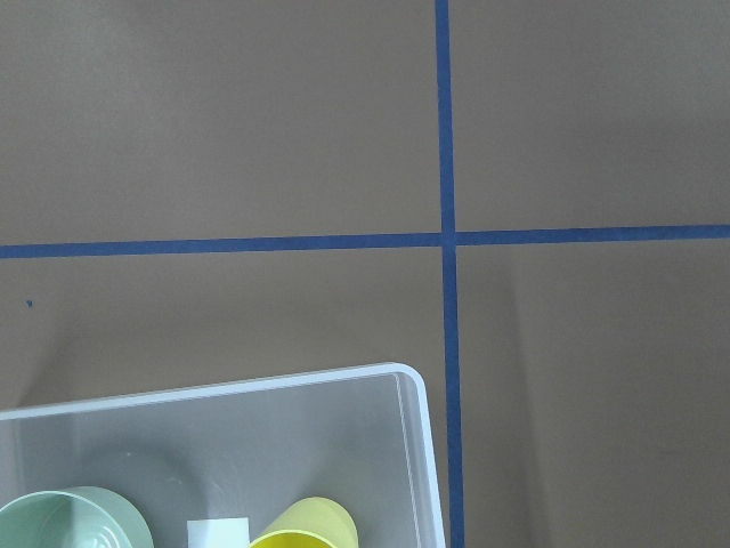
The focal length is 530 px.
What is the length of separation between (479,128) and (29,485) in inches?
16.70

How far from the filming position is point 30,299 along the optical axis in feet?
1.315

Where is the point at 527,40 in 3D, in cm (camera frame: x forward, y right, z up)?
(38.6, 11.8, 17.2)

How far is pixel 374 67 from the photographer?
1.288 ft

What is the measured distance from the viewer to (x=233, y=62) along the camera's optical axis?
40.0 centimetres

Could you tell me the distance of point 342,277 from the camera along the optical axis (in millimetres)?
386

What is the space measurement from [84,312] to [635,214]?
0.408 m

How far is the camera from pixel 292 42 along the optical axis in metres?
0.398

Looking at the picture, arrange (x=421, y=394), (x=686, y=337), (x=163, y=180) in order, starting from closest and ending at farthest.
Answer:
1. (x=421, y=394)
2. (x=686, y=337)
3. (x=163, y=180)

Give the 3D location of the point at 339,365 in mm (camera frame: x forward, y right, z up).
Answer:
(382, -19, -64)

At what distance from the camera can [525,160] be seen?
15.03 inches

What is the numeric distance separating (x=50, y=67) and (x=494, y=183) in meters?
0.351

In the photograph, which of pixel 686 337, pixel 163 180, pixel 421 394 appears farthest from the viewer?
pixel 163 180

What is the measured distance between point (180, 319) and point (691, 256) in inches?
14.49

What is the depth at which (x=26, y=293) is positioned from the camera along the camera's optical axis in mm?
401

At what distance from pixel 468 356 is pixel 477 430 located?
0.052 meters

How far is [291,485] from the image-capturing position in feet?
1.242

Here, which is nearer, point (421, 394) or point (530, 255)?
point (421, 394)

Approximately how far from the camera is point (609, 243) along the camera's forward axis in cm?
37.5

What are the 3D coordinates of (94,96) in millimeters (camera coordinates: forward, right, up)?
(406, -208, 139)

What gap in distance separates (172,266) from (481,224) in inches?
9.02

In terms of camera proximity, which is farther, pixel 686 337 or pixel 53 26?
pixel 53 26
